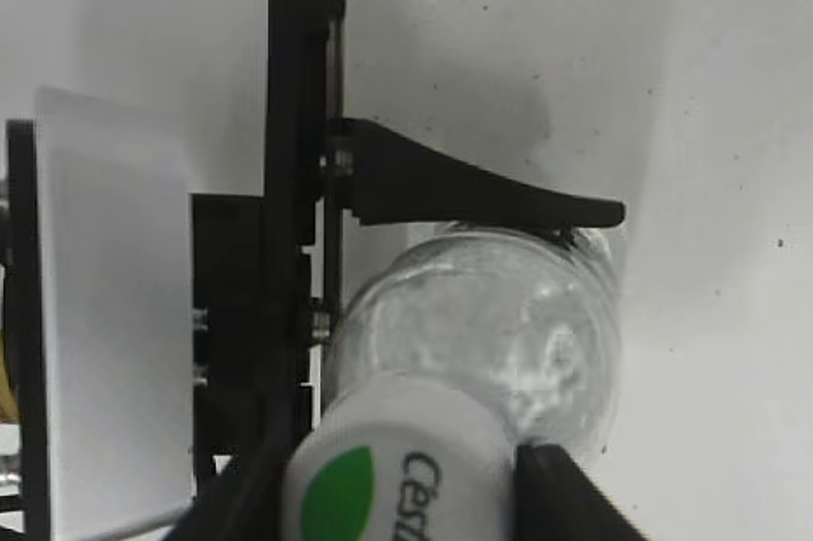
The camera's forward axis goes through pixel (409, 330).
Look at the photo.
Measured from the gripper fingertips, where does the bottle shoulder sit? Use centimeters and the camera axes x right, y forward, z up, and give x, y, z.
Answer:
(1.8, 4.7, 2.8)
